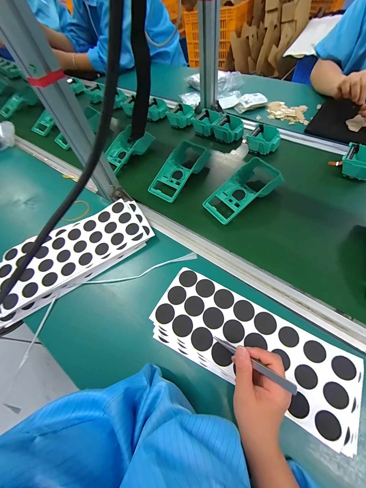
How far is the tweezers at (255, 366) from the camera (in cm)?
26.6
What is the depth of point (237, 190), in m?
0.432
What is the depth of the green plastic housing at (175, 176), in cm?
51.8
